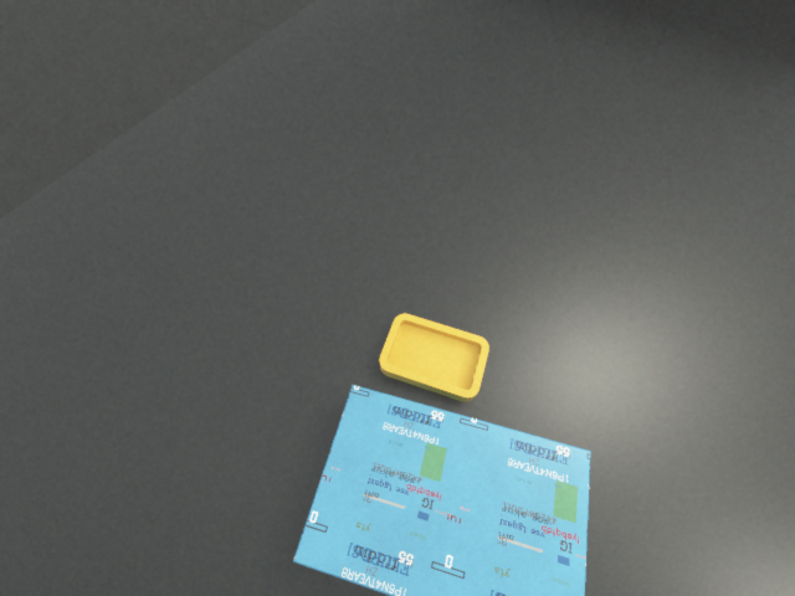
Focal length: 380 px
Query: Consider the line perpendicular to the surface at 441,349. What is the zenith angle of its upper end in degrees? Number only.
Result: 0
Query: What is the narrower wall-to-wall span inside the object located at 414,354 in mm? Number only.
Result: 39
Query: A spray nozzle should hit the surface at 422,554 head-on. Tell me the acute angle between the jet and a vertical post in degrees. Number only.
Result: 0
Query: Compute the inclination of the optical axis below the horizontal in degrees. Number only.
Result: 62
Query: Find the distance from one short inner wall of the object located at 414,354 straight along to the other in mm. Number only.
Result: 66
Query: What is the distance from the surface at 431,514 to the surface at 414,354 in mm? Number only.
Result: 112
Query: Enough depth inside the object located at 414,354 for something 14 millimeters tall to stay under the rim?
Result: No
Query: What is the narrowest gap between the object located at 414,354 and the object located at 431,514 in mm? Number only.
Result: 17
